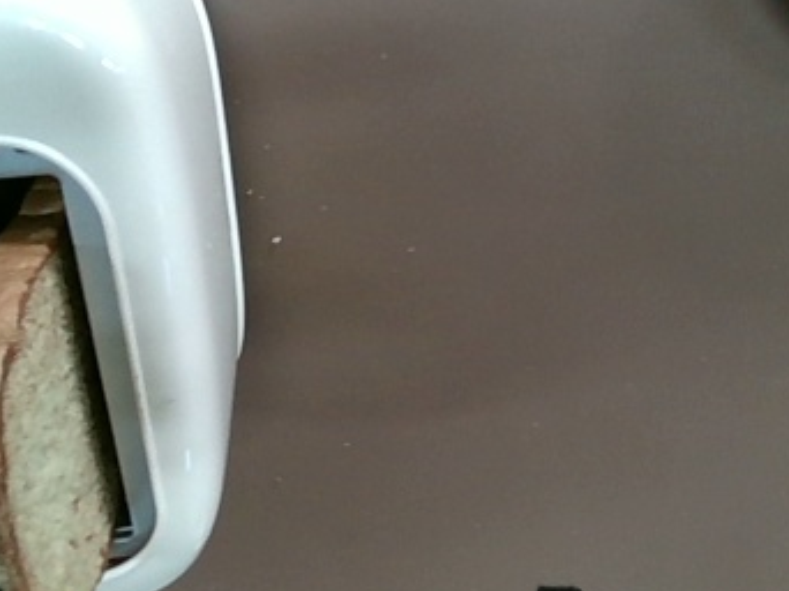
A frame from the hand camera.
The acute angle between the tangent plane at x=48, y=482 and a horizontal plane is 87 deg.
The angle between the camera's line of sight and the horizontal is 63 deg.
